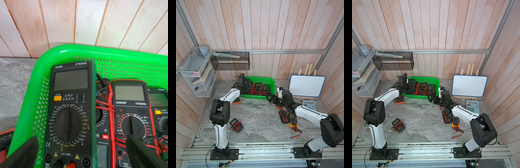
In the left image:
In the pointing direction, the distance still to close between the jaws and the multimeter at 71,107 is 5.3 cm.
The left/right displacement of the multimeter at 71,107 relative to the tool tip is 1.7 cm left.
